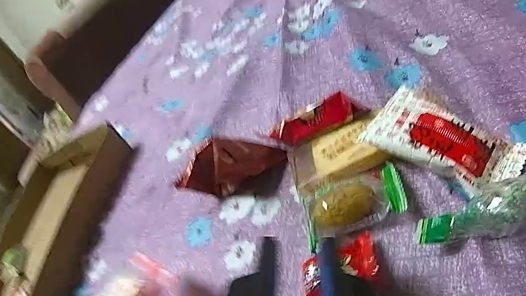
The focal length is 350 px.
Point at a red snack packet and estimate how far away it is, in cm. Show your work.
Location: (316, 119)
Edges: (277, 140), (353, 101)
Size in pixels = √((353 − 277)² + (140 − 101)²) = 85 px
Physical size ≈ 4.9 cm
Depth = focal length × physical size ÷ size in pixels = 350 × 4.9 ÷ 85 = 20.2 cm
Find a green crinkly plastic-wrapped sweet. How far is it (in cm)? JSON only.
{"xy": [502, 208], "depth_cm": 11.5}
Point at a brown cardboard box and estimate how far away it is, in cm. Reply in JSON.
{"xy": [57, 255], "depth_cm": 24.1}
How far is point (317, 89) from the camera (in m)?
0.250
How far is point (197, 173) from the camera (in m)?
0.215
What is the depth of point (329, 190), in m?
0.167
